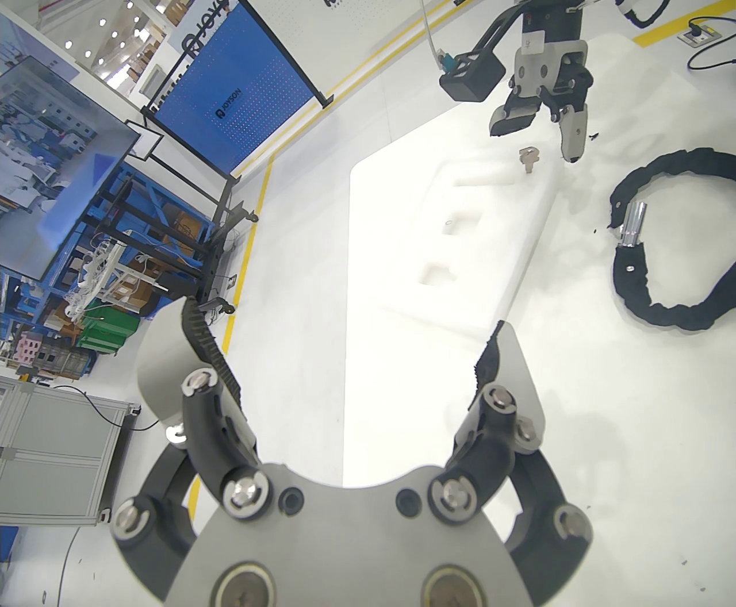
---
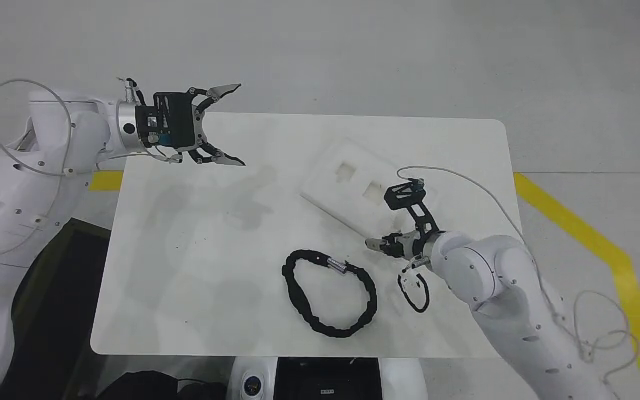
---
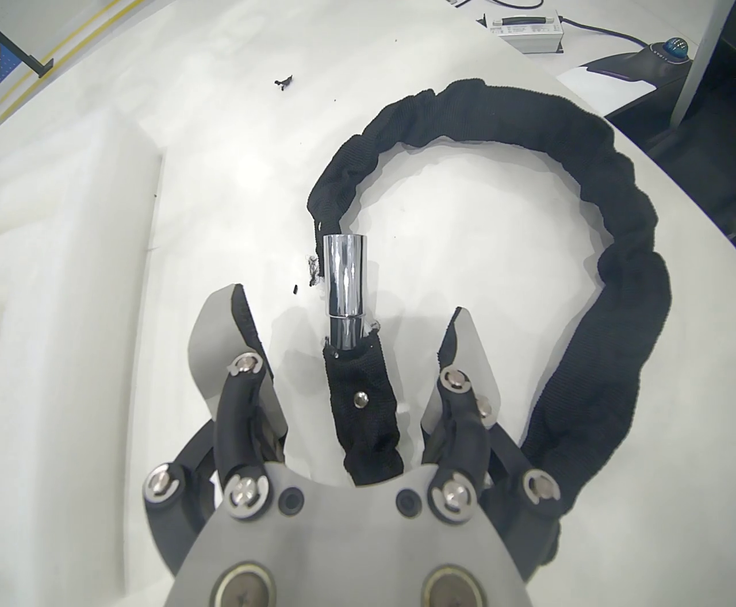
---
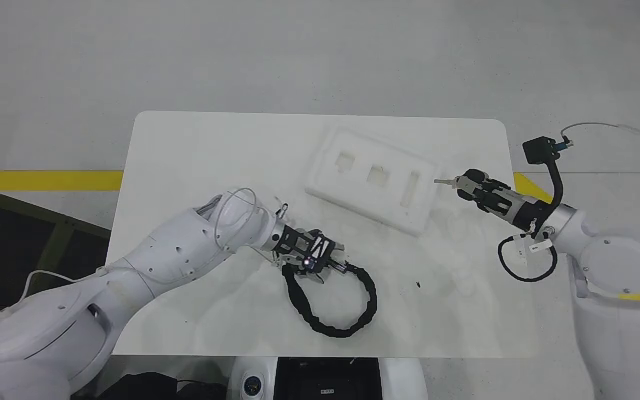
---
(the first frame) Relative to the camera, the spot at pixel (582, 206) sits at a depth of 1.2 ft.
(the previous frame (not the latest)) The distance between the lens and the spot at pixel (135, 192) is 0.6 ft.
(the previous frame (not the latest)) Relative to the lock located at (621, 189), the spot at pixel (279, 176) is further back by 0.2 ft.
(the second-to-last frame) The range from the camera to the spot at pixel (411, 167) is 0.6 ft.
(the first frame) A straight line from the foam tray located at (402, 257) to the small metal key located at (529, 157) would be 0.8 ft long.
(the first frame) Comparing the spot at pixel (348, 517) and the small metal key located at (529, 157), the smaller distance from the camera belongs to the spot at pixel (348, 517).
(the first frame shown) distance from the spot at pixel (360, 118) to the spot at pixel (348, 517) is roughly 9.0 ft
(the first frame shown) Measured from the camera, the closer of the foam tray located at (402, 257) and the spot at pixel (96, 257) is the foam tray located at (402, 257).
